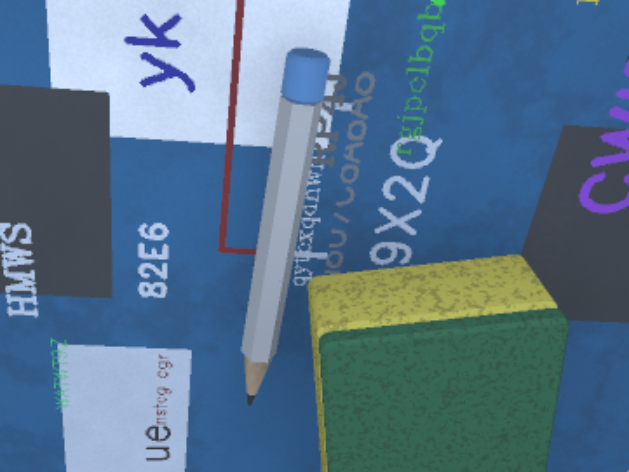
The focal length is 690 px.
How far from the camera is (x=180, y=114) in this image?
0.171 m

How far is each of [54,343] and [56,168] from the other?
59 mm

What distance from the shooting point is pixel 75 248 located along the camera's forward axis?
0.186 metres

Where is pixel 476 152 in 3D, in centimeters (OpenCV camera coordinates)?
(4.2, -2.2, 18.6)

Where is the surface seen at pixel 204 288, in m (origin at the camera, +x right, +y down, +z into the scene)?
(-0.032, 0.015, 0.198)

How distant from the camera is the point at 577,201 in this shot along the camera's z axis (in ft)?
0.648

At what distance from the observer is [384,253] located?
19.9cm

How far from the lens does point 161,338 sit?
0.673ft

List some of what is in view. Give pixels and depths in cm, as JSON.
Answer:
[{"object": "sponge", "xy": [434, 411], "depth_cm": 18.7}, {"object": "pencil", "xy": [283, 208], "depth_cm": 17.6}]

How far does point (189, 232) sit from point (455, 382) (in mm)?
81

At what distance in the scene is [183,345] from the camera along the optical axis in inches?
8.17

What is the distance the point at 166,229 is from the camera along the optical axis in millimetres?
187

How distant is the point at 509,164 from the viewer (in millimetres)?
189
